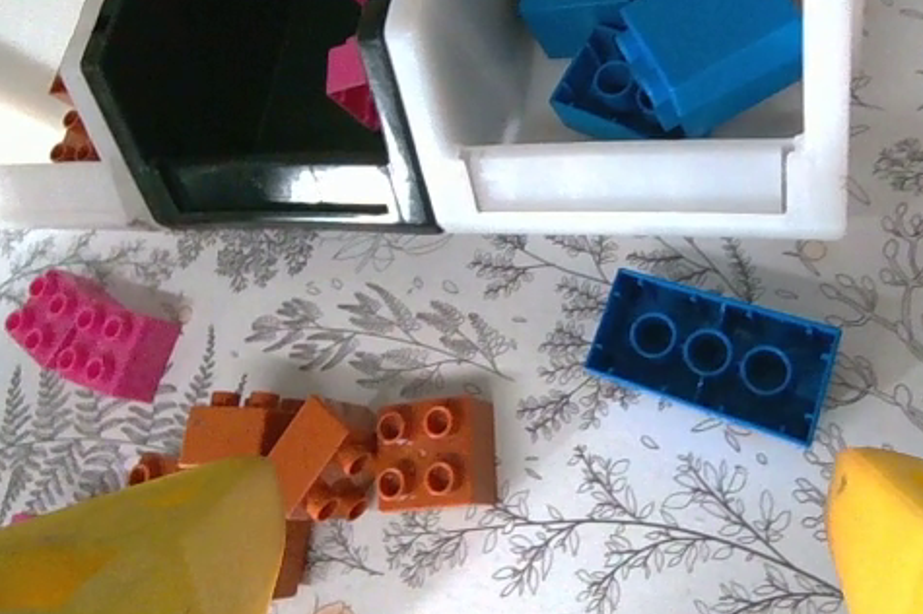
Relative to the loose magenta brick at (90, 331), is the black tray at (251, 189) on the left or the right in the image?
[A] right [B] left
[A] right
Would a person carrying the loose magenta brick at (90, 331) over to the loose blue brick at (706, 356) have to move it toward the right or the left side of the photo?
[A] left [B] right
[B] right
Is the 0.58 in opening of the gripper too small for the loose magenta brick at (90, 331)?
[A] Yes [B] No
[A] Yes
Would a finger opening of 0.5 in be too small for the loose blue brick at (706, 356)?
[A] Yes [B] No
[A] Yes
